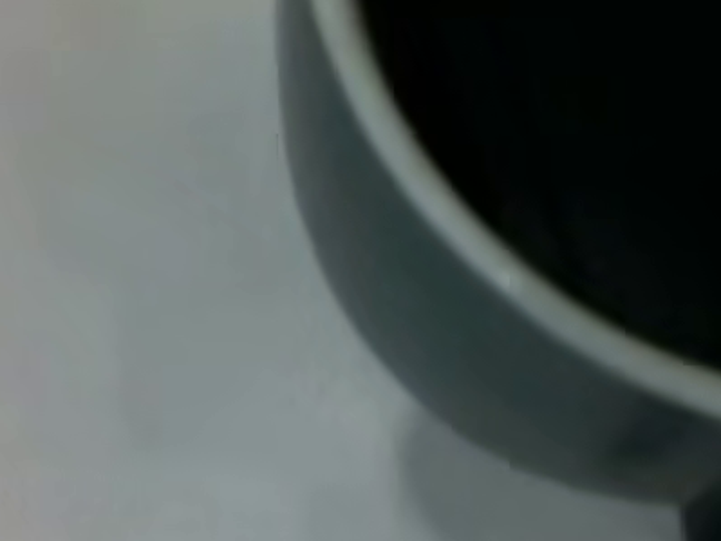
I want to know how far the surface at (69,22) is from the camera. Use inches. around 7.3in
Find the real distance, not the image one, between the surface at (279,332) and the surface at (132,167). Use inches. around 1.4in
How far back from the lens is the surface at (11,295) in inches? around 7.0in
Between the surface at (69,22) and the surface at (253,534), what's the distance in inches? around 3.5in
